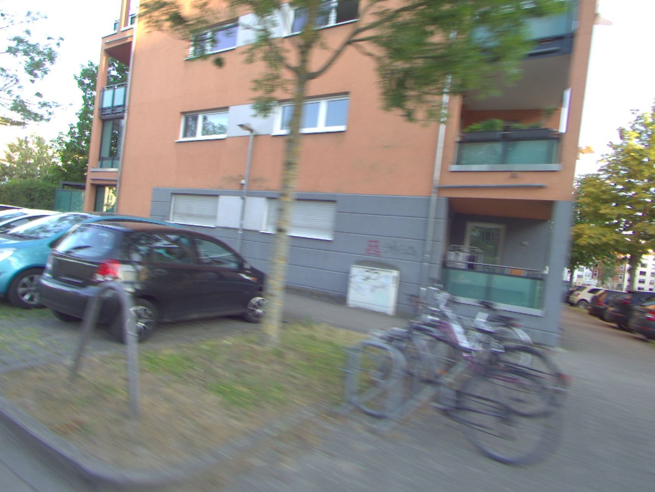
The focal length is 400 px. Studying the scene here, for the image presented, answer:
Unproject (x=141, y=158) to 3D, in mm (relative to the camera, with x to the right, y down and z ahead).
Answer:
(-7154, -3225, 15575)

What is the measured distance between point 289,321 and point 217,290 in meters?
1.55

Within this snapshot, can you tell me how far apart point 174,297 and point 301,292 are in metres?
5.80

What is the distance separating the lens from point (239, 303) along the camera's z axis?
6.76m

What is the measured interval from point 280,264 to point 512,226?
8.58 m

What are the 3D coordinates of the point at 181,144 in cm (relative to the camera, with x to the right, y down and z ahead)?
(-515, -343, 1432)

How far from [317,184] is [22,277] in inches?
276

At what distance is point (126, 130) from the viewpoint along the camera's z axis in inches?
639

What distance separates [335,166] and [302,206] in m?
1.46

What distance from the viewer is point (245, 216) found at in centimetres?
1245

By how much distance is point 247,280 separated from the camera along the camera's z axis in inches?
272

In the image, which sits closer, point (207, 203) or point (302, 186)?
point (302, 186)

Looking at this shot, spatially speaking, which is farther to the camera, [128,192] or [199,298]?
[128,192]

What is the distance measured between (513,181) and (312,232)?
5.22 metres

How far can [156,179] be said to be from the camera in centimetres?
1495

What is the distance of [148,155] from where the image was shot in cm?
1536

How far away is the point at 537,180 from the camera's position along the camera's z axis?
8239mm

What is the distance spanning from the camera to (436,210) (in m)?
9.30

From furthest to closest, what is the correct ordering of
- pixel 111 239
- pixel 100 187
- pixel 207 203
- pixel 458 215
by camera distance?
pixel 100 187, pixel 207 203, pixel 458 215, pixel 111 239

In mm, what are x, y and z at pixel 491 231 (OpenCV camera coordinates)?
(4640, -408, 11534)

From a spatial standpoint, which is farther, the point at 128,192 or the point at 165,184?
the point at 128,192

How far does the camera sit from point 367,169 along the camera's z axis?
10.3 meters

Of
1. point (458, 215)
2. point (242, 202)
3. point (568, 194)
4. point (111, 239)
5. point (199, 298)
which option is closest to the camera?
point (111, 239)
